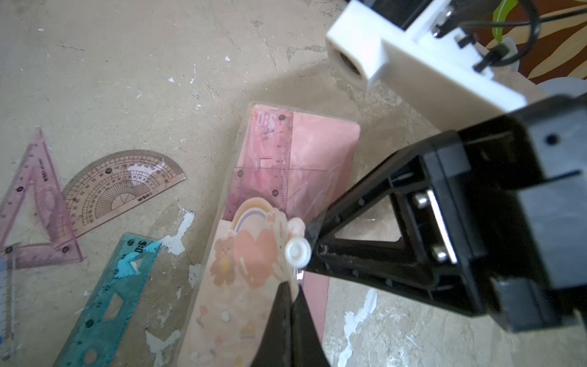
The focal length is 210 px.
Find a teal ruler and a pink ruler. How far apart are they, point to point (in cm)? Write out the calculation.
Teal ruler: pixel (108, 302), depth ≈ 14.1 cm
Pink ruler: pixel (276, 153), depth ≈ 13.3 cm
Gap in the image plane ≈ 15.0 cm
Depth gap = 14.1 − 13.3 = 0.8 cm
Distance = √(gap in the image plane² + depth gap²) = √(15.0² + 0.8²) = 15.0 cm
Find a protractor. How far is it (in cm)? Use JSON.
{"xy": [124, 187], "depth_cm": 17.4}
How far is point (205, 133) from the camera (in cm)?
20.8
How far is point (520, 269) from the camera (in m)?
0.069
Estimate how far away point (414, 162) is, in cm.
8.6
